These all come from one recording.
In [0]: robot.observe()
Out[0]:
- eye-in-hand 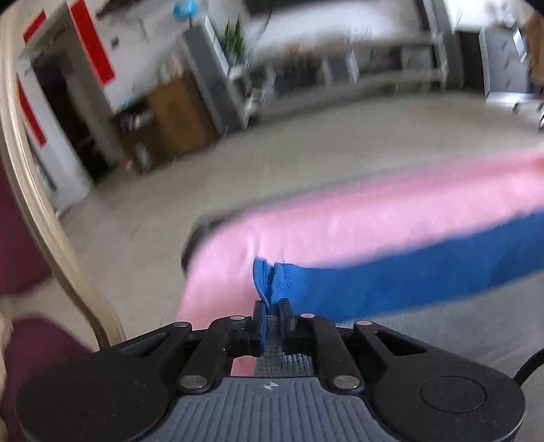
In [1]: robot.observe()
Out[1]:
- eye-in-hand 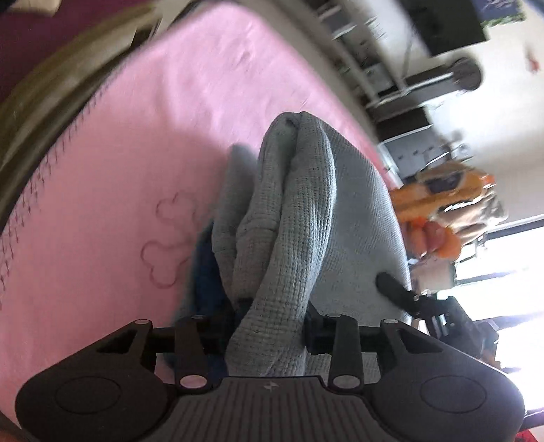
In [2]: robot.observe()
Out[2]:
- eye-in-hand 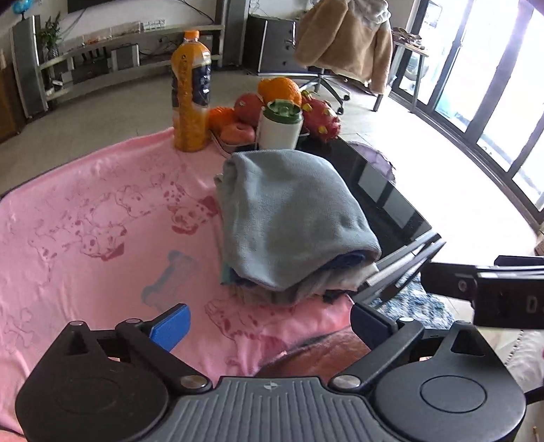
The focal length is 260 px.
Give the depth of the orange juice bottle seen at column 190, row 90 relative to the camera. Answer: The distance between the camera and the orange juice bottle seen at column 190, row 90 comes out to 479 millimeters.
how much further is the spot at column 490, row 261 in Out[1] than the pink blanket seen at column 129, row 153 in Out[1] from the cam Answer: Taking the pink blanket seen at column 129, row 153 in Out[1] as the reference, the spot at column 490, row 261 in Out[1] is farther away by 1941 millimeters.
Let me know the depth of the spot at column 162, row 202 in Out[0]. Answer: The z-distance from the camera to the spot at column 162, row 202 in Out[0] is 1460 millimeters.
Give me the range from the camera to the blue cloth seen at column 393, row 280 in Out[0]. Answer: In camera coordinates, the blue cloth seen at column 393, row 280 in Out[0] has a depth of 157 millimeters.
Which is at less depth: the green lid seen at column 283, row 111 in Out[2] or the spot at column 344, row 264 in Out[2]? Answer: Of the green lid seen at column 283, row 111 in Out[2] and the spot at column 344, row 264 in Out[2], the one in front from the camera's view is the spot at column 344, row 264 in Out[2].
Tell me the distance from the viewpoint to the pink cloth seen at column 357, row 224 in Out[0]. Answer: The distance from the camera to the pink cloth seen at column 357, row 224 in Out[0] is 209 millimeters.
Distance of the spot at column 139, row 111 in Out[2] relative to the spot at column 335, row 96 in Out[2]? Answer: Between the spot at column 335, row 96 in Out[2] and the spot at column 139, row 111 in Out[2], the distance is 1368 millimeters.
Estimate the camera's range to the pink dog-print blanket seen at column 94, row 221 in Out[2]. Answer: The pink dog-print blanket seen at column 94, row 221 in Out[2] sits 431 millimeters from the camera.
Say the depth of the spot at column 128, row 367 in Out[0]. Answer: The distance from the camera to the spot at column 128, row 367 in Out[0] is 57 millimeters.
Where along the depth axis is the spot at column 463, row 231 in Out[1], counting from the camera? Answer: The spot at column 463, row 231 in Out[1] sits 1621 millimeters from the camera.
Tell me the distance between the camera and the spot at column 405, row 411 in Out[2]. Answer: The spot at column 405, row 411 in Out[2] appears at a camera distance of 44 millimeters.
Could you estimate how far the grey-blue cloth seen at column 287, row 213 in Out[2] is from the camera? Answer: From where the picture was taken, the grey-blue cloth seen at column 287, row 213 in Out[2] is about 350 millimeters away.
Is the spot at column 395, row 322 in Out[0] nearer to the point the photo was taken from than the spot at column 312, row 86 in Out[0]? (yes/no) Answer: Yes
